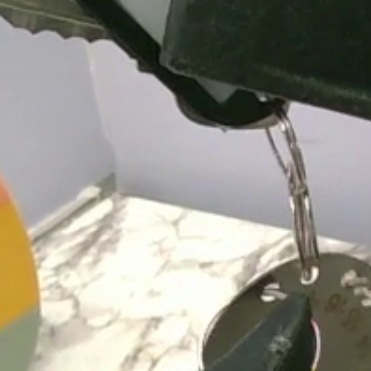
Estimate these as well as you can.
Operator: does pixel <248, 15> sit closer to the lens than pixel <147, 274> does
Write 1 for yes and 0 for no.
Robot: 1
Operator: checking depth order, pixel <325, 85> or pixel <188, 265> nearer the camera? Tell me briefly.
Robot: Should be pixel <325, 85>.
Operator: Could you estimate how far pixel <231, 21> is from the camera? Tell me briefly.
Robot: Around 12.6 centimetres.
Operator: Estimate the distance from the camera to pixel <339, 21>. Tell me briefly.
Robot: Roughly 12.7 centimetres from the viewpoint.
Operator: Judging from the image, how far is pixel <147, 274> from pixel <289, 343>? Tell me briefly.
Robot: Around 66.9 centimetres.
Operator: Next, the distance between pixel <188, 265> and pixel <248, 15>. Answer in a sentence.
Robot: I'd say 66.3 centimetres.
